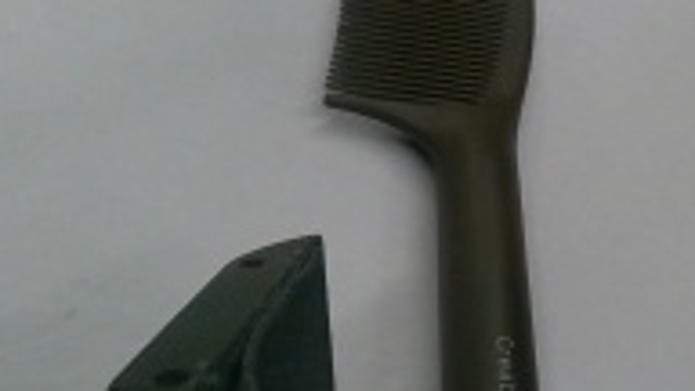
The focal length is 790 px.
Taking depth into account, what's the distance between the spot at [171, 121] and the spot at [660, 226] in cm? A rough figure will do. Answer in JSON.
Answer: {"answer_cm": 12}
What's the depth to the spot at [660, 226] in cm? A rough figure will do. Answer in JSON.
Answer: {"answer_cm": 19}
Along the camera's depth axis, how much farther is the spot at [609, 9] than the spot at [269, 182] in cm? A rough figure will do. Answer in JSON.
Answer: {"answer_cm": 6}
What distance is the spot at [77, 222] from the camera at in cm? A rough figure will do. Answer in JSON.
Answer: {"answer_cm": 17}
